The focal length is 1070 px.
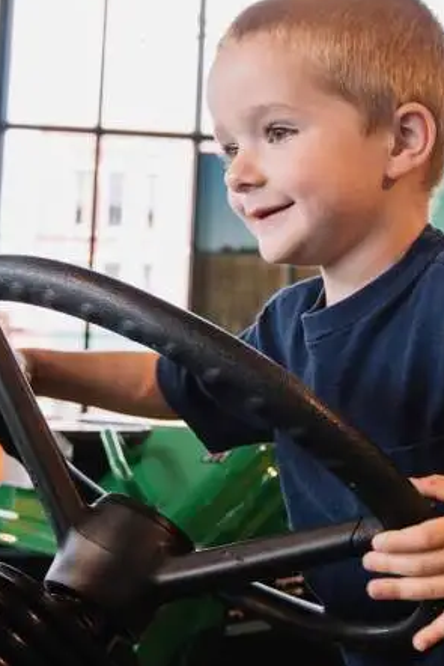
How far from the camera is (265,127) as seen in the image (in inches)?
33.7

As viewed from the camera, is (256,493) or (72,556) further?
(256,493)

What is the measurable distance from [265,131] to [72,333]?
5579mm

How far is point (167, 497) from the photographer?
5.26 ft

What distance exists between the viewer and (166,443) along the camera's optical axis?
1.70m

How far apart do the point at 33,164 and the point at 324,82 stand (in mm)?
6142

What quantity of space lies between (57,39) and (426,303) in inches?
251

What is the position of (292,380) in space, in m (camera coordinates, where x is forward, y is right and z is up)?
(0.61, 0.04, -0.03)

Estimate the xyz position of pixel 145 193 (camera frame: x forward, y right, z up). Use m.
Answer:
(6.85, -0.49, 0.89)

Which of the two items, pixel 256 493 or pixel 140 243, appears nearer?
pixel 256 493

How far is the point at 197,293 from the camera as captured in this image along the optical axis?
6929 millimetres

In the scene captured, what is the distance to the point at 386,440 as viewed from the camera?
2.96 ft

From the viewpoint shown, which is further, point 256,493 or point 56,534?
point 256,493

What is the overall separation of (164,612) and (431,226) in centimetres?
74

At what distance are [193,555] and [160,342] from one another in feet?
0.63

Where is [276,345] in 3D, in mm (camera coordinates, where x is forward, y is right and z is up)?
(1069, 54, -13)

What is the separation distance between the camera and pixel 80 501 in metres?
0.77

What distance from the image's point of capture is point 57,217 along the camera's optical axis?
669 cm

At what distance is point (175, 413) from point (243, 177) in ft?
1.06

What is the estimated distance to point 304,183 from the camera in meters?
0.85

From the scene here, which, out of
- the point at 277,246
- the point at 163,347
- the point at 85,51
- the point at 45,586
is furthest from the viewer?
the point at 85,51

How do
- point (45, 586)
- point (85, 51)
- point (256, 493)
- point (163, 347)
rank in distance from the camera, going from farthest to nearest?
1. point (85, 51)
2. point (256, 493)
3. point (45, 586)
4. point (163, 347)

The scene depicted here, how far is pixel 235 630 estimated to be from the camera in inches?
62.3
